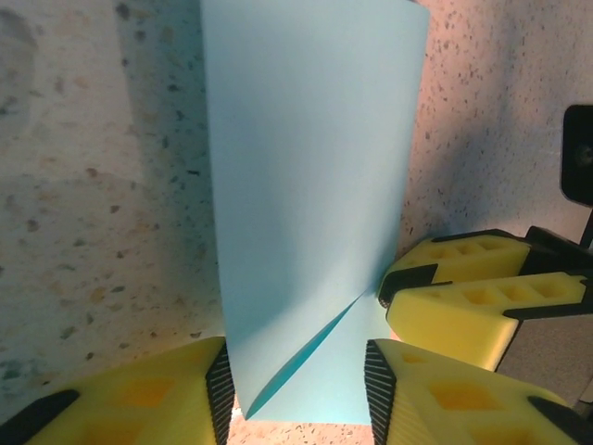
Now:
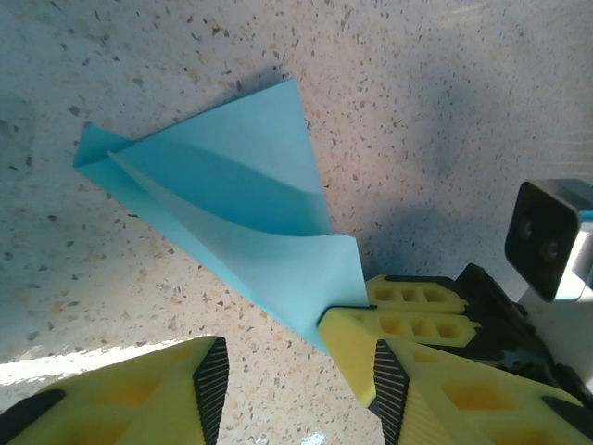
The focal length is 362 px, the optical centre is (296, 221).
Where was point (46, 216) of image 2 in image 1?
[84, 169]
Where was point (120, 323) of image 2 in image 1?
[174, 312]
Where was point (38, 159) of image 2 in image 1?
[72, 84]
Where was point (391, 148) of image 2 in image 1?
[462, 104]
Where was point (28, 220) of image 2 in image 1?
[59, 174]
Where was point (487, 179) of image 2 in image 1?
[535, 145]
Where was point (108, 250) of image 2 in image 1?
[162, 219]
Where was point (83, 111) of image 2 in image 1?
[135, 15]
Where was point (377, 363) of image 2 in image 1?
on the gripper
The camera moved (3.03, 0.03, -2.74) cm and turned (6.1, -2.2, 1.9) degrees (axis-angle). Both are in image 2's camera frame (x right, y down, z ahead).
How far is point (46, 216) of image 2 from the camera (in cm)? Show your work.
Same point in image 1: (84, 169)
Lens distortion: small
With the camera's turn undone = (84, 169) rotated by (-6.1, 2.2, -1.9) degrees = (103, 215)
Disparity in x = 103 − 46 = 57 px
Pixels from centre = 103 − 296 = -193 px
Depth = (focal length × move right − pixels from centre × move ahead) / disparity = (362 × 3.03 − (-193) × (-2.74)) / 57 = (1096.86 − 528.82) / 57 = 568.04 / 57 = 10.0 cm
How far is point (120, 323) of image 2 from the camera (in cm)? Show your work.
Same point in image 1: (174, 312)
Lens distortion: small
With the camera's turn undone = (174, 312) rotated by (-6.1, 2.2, -1.9) degrees = (189, 357)
Disparity in x = 189 − 120 = 69 px
Pixels from centre = 189 − 296 = -107 px
Depth = (focal length × move right − pixels from centre × move ahead) / disparity = (362 × 3.03 − (-107) × (-2.74)) / 69 = (1096.86 − 293.18) / 69 = 803.68 / 69 = 11.6 cm
